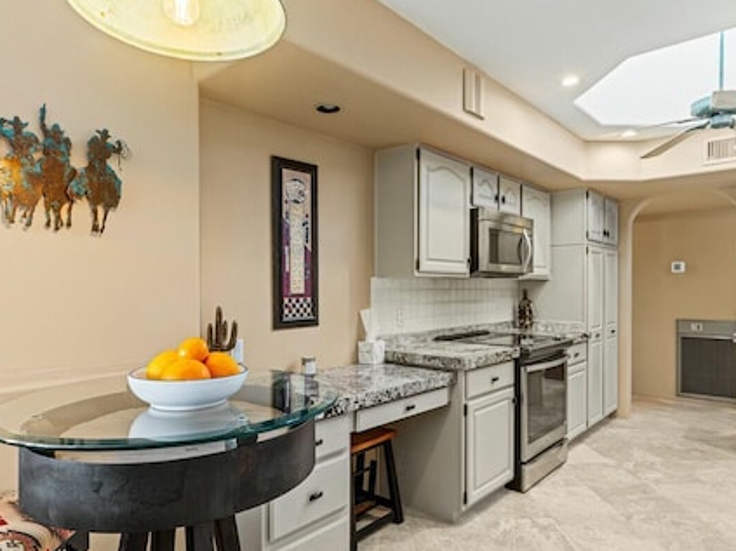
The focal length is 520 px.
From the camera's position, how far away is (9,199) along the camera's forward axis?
5.28ft

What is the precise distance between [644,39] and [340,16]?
5.17 ft

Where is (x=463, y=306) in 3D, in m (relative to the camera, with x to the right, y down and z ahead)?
(0.74, 0.25, 3.99)

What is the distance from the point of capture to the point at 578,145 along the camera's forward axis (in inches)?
162

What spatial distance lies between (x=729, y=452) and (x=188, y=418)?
14.9 feet

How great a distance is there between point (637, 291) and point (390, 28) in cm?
539

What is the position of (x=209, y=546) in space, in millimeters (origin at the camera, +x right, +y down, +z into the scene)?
(-365, 627, 1170)

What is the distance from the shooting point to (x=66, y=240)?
174cm

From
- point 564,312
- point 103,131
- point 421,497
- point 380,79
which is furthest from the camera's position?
point 564,312

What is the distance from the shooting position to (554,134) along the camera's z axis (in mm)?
3730

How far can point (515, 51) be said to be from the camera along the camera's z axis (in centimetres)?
268

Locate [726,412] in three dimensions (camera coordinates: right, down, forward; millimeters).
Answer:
(3729, 1435, 5352)

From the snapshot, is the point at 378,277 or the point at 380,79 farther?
the point at 378,277

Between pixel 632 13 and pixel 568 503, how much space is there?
2.67 m

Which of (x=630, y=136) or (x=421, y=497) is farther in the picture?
(x=630, y=136)

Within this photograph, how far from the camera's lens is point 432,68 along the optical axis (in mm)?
2499

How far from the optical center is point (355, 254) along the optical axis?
3.10 meters

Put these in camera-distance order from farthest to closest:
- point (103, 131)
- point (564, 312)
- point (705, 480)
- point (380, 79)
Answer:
point (564, 312) > point (705, 480) > point (380, 79) > point (103, 131)

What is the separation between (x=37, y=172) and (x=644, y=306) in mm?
6469

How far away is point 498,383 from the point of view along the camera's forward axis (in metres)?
3.07

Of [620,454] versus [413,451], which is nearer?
[413,451]

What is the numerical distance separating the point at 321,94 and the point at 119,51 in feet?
2.65

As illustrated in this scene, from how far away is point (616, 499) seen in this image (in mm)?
3165
